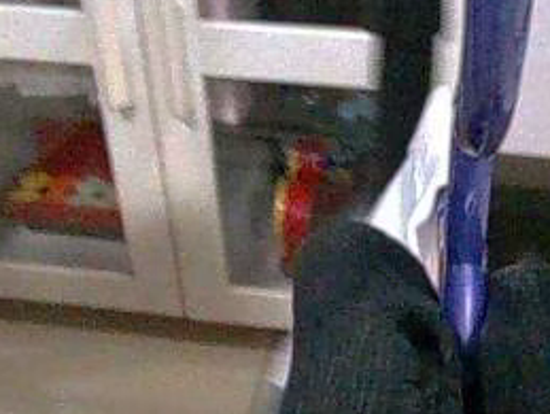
**Question:** From the camera's point of view, which is nearer: the spot at pixel (162, 272) or the spot at pixel (81, 39)?
**Answer:** Should be the spot at pixel (81, 39).

**Question:** I want to know how far the spot at pixel (279, 35) is from the camera.
**Answer:** Estimated at 94.3 cm.

**Question:** Compare the spot at pixel (480, 289) with the spot at pixel (143, 194): which one is closer to the camera?
**Answer:** The spot at pixel (480, 289), it seems.

**Question:** Work out how far the spot at pixel (7, 83) is from the camera's viewpoint.
**Answer:** It's roughly 113.2 cm from the lens.

**Question:** Estimate how far from the lens the spot at pixel (75, 177) is.
**Answer:** Close to 124.9 cm.

**Question:** how far between the spot at pixel (162, 272) and the spot at pixel (279, 35)
**Answer:** Looks like 40.5 cm.

